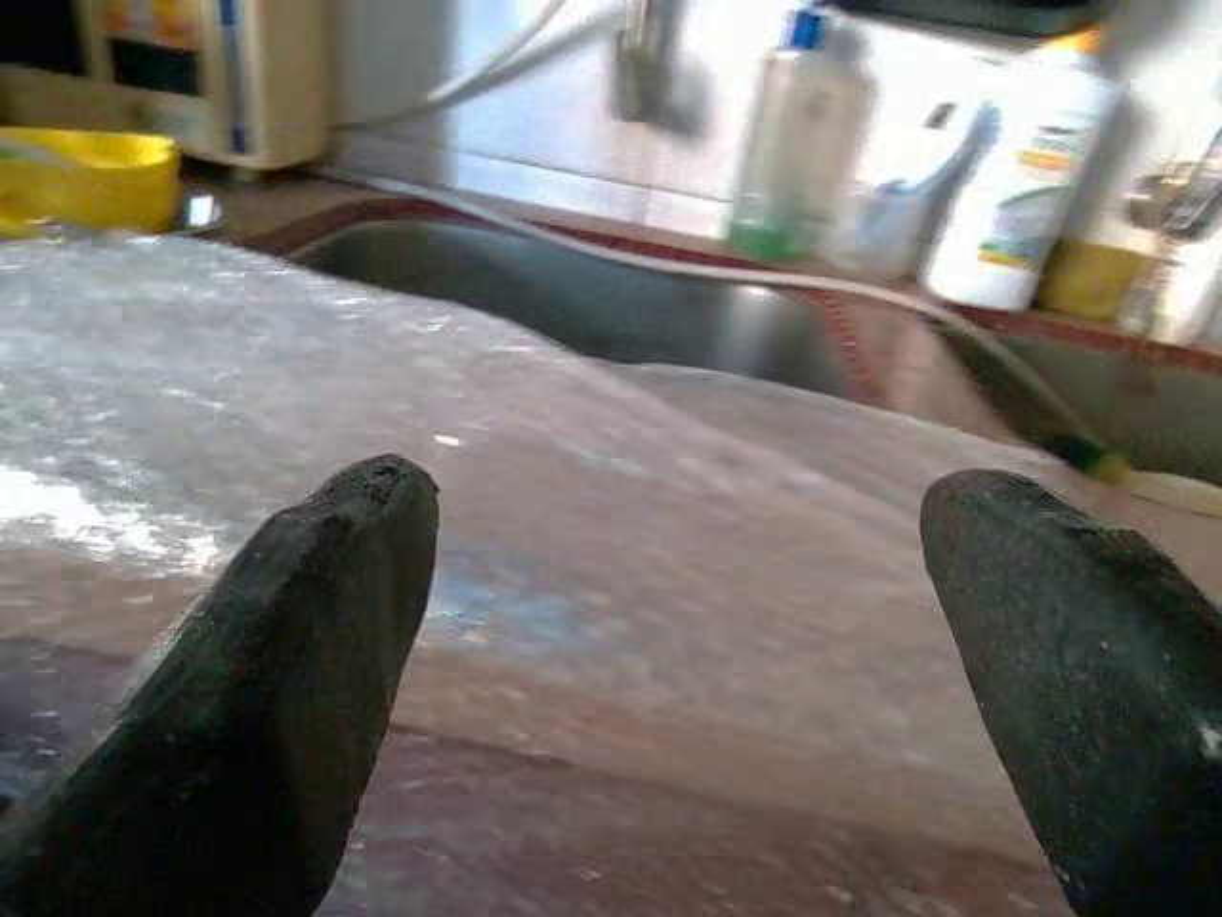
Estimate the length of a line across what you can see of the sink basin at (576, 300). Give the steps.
Real span: about 40.2 cm
Edge pixels: (310, 243), (839, 357)
Span in the image = sqrt((839 - 310)^2 + (357 - 243)^2) = 541 px
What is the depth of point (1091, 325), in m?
0.69
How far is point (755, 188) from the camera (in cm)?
66.8
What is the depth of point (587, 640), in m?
0.23
